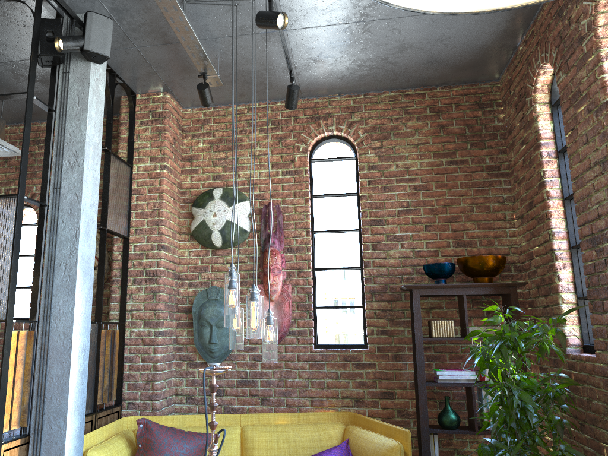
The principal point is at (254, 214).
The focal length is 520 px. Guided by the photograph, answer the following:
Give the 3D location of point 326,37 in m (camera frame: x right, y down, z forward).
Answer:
(0.49, -1.21, 3.59)

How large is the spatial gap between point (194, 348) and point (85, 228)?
64.5 inches

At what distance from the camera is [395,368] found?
3.92 m

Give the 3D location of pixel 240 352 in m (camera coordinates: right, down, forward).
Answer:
(-0.11, 1.11, 4.18)

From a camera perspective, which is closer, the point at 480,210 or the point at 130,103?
the point at 480,210

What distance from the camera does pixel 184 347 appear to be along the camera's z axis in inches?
168

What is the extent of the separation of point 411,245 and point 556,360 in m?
1.24

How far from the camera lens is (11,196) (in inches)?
111

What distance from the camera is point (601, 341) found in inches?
105

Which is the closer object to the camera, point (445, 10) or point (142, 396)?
point (445, 10)

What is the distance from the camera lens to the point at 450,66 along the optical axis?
157 inches

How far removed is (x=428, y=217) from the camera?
162 inches

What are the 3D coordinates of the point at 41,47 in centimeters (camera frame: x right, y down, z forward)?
(-127, -99, 310)

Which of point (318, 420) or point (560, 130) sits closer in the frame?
point (560, 130)

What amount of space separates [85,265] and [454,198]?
280 centimetres

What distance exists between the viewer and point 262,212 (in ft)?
14.1

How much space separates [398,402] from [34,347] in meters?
2.57

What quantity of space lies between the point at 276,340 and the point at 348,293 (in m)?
1.71

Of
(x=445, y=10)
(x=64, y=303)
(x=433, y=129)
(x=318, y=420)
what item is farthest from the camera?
(x=433, y=129)

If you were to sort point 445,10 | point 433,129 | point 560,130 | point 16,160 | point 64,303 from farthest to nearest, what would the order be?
1. point 16,160
2. point 433,129
3. point 560,130
4. point 64,303
5. point 445,10

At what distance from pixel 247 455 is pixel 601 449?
2.10 meters

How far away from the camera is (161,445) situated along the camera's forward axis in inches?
131

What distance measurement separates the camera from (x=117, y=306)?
13.3 feet
